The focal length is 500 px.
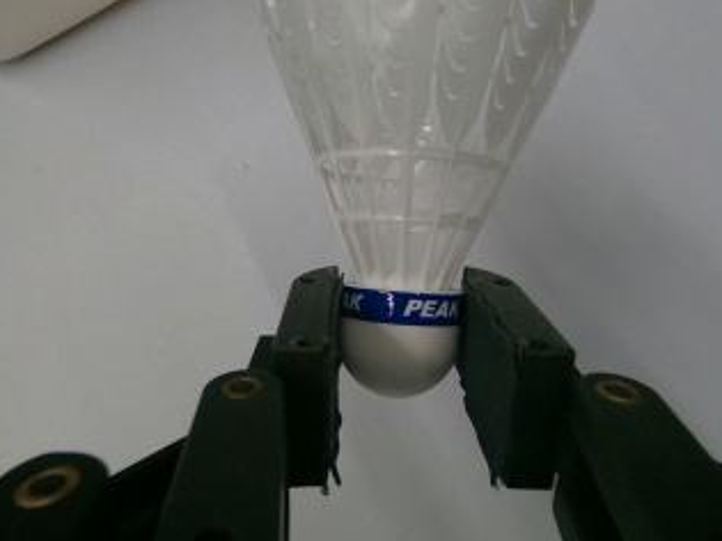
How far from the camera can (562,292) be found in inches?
6.87

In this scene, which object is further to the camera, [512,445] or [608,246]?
[608,246]

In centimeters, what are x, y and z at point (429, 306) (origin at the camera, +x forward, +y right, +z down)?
(7.9, 1.1, 0.6)

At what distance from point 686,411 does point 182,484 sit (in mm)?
162

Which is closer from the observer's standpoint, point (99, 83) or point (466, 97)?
point (466, 97)

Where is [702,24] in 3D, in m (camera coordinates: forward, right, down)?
(0.200, 0.136, -0.098)

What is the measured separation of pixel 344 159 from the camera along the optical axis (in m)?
0.07

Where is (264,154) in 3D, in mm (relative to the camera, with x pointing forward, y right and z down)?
(212, -41, -49)

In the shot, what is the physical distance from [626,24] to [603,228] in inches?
3.65

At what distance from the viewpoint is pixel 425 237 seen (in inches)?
2.90

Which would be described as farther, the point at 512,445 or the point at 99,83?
the point at 99,83

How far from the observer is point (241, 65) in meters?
0.23

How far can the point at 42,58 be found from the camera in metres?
0.25

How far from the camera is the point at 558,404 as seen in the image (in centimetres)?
7.0

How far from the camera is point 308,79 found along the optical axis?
0.229 feet

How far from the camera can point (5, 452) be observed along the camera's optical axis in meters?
0.19

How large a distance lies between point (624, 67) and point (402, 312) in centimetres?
17.8

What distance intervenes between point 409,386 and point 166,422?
0.13 meters

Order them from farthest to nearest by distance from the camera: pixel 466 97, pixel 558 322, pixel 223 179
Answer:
pixel 223 179
pixel 558 322
pixel 466 97

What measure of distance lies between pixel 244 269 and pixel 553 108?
13.8 centimetres

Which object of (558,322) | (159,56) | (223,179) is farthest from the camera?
(159,56)

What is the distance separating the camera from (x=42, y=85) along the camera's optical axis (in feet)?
0.81

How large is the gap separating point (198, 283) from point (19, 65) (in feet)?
0.56
